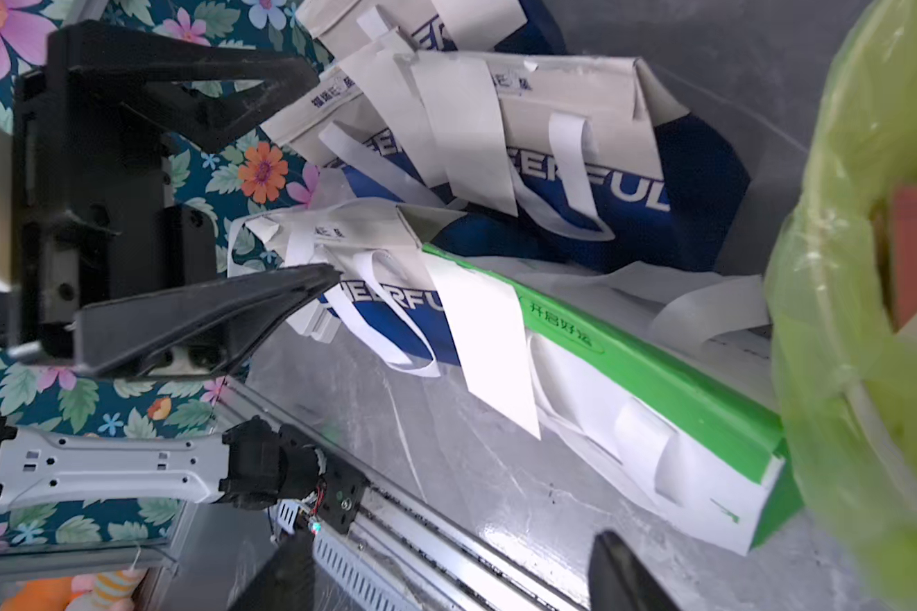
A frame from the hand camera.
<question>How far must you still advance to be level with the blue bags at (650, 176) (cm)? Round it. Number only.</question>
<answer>23</answer>
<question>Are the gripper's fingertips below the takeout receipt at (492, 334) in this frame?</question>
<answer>yes</answer>
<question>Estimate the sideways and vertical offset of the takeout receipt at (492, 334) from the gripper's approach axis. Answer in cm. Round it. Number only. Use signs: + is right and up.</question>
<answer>(3, -6)</answer>
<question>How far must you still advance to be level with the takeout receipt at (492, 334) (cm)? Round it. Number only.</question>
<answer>18</answer>
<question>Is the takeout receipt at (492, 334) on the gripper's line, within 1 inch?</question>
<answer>no</answer>
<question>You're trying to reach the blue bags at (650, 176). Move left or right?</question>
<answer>right</answer>
